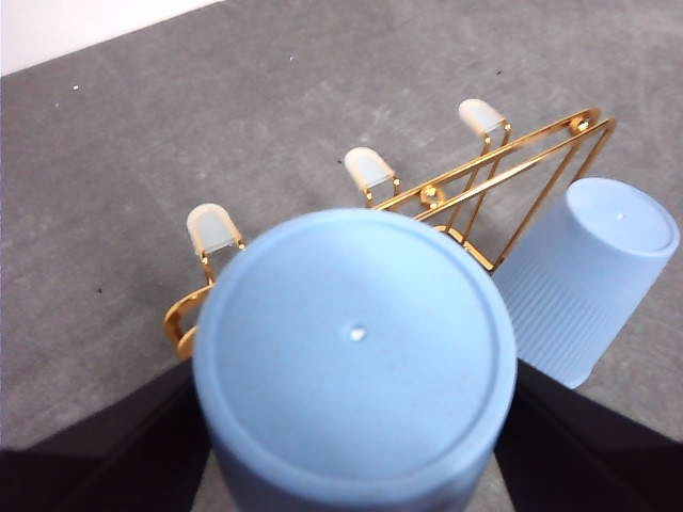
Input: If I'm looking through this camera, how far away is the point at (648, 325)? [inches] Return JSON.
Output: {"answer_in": 14.5}
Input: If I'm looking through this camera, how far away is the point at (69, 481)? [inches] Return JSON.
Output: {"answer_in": 2.7}
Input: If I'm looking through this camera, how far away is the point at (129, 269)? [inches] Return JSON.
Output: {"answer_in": 14.5}
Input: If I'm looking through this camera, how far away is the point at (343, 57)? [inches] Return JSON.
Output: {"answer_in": 20.8}
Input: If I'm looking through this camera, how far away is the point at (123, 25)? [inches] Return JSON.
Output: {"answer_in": 20.6}
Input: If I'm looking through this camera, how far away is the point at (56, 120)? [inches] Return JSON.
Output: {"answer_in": 17.7}
